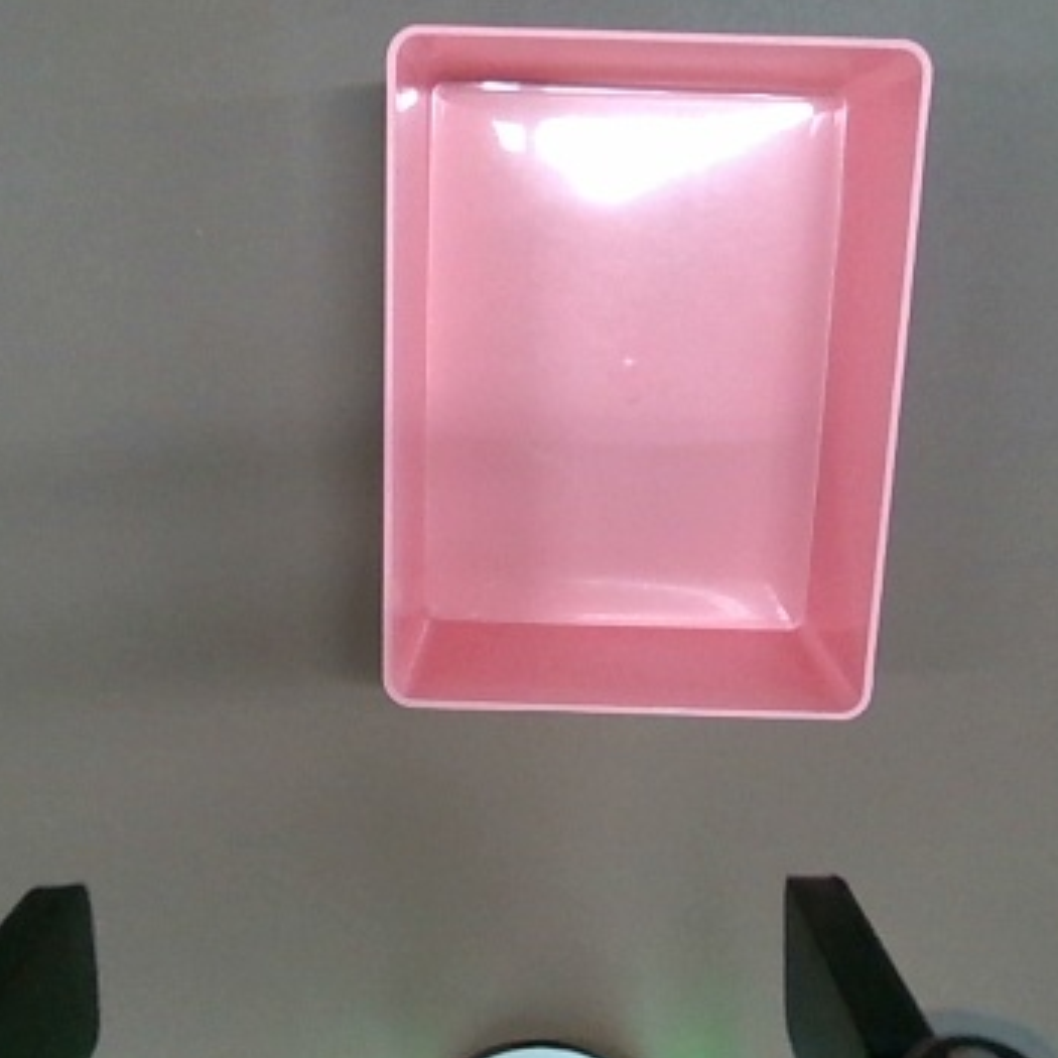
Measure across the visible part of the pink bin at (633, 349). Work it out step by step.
Real size ~ 32.6 cm
Opposite edges: (640, 712), (660, 35)
Size in pixels = sqrt((660 - 640)**2 + (712 - 35)**2) = 677 px
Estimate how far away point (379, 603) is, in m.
0.674
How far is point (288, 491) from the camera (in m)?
0.661
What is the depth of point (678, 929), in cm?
71.8
